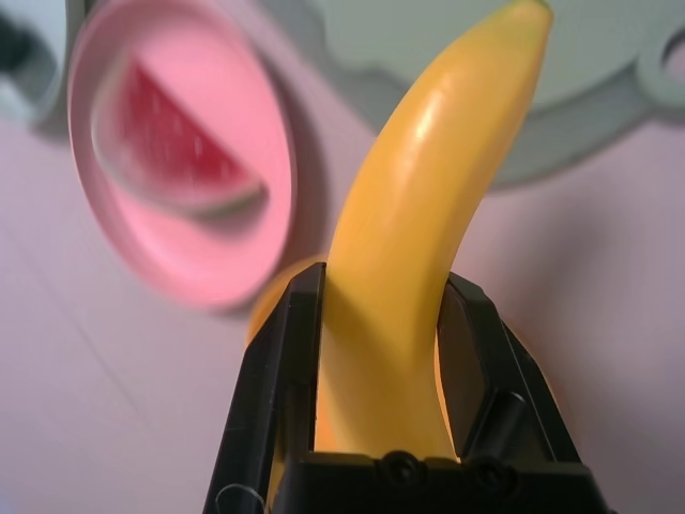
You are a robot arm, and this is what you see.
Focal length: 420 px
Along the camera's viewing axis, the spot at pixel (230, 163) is 11 inches out.
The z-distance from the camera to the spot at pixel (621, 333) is 7 inches.
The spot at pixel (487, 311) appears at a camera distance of 4 inches.
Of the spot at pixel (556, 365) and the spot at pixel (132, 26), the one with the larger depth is the spot at pixel (132, 26).
